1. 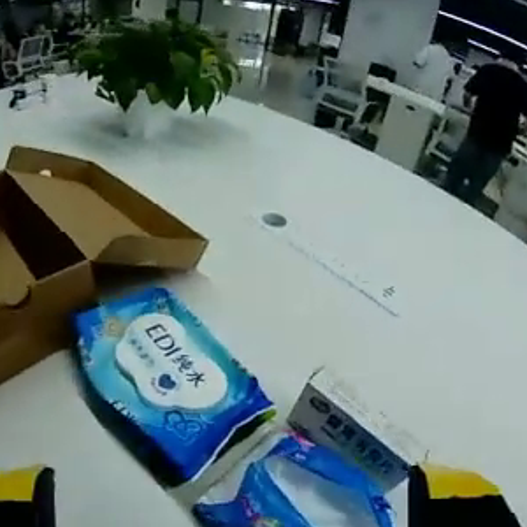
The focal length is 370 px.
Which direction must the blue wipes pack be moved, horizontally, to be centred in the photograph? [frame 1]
Right
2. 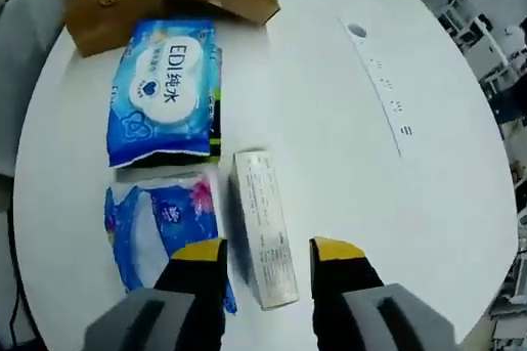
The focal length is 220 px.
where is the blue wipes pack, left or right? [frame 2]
Left
